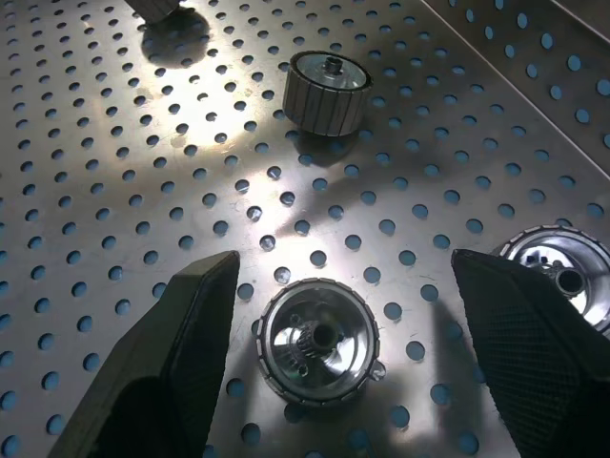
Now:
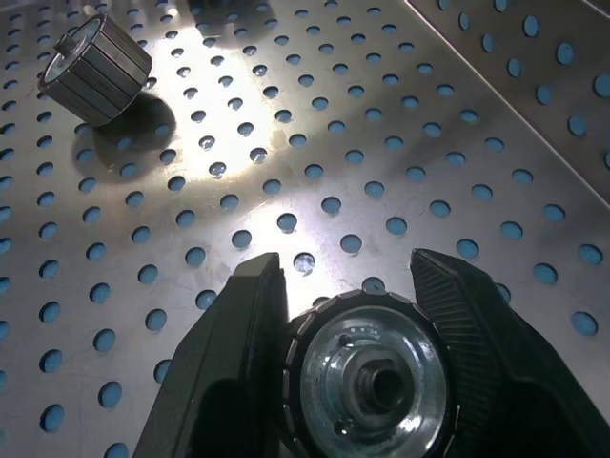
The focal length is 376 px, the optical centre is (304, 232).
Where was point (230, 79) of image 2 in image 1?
out of view
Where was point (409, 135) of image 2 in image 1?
[355, 13]
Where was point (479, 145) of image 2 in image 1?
[399, 16]
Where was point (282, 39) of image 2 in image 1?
out of view
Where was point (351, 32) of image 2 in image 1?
out of view
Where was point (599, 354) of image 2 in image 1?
[455, 105]
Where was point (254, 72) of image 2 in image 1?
out of view
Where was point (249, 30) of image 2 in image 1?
out of view
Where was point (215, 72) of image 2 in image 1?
out of view
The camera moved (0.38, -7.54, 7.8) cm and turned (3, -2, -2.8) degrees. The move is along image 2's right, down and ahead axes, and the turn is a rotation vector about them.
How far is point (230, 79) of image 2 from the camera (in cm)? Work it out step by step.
Match in image 1: out of view, so can't triangulate
Depth by eye ≈ 15.9 cm
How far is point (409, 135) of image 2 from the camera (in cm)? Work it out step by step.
Match in image 1: (355, 13)
Lens distortion: small
With the camera's turn undone = (355, 13) rotated by (-3, 2, 2.8) degrees = (377, 40)
Disparity in y = 40 − 135 = -95 px
Pixels from centre = 40 − 232 = -192 px
Depth = (focal length × move down − pixels from centre × move ahead) ÷ disparity = (376 × (-7.54) − (-192) × 7.8) ÷ (-95) = (-2835.04 − (-1497.6)) ÷ (-95) = -1337.44 ÷ (-95) = 14.1 cm
